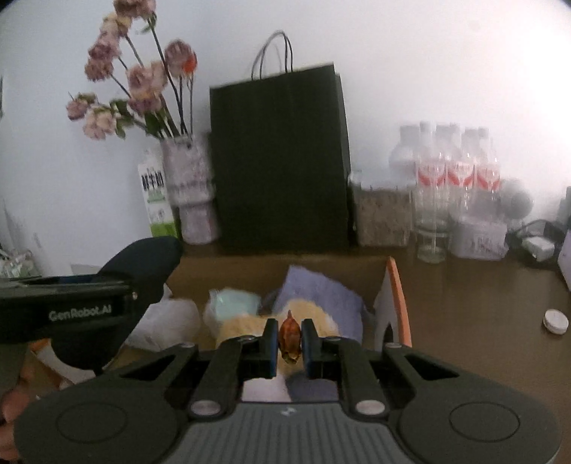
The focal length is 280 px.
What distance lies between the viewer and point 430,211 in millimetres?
451

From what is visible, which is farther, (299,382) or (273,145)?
(273,145)

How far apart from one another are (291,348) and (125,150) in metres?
0.834

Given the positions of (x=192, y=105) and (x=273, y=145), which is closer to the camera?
(x=273, y=145)

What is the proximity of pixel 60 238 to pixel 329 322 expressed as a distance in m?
1.363

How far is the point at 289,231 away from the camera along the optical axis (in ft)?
1.710

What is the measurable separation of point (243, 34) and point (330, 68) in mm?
275

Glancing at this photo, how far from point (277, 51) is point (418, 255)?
1.636 feet

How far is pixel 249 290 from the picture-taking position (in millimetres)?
344

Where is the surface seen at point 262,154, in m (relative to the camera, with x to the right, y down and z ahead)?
(-0.041, -0.140, 0.492)

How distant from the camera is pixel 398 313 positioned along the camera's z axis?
205 millimetres

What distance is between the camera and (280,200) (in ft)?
1.668

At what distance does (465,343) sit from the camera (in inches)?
9.34

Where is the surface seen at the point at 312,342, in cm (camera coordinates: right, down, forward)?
(1.0, 4.1, 9.8)

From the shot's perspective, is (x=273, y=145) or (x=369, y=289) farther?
(x=273, y=145)

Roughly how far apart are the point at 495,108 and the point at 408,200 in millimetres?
303

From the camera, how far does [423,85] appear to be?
45.3cm

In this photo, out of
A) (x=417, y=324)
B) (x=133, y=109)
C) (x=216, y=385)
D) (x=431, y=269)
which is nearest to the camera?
(x=216, y=385)

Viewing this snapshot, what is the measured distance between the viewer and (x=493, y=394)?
46mm

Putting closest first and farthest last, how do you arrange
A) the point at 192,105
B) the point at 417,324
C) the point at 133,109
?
1. the point at 417,324
2. the point at 133,109
3. the point at 192,105

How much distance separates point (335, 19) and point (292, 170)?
13.83 inches

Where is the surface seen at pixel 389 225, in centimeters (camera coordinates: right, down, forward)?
(18.1, -1.5, 46.9)

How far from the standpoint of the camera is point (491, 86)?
15.69 inches
